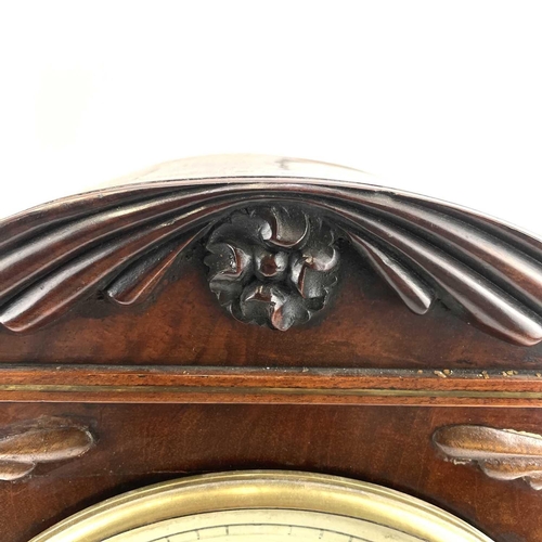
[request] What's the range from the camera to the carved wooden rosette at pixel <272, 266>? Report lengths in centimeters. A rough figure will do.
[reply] Roughly 36 cm from the viewpoint.
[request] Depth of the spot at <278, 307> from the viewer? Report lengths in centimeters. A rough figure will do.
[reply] Around 36 cm.
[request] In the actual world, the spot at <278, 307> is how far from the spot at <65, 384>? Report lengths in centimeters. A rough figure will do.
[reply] About 9 cm.
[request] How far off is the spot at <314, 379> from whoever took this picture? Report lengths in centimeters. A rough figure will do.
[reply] That's 38 cm.
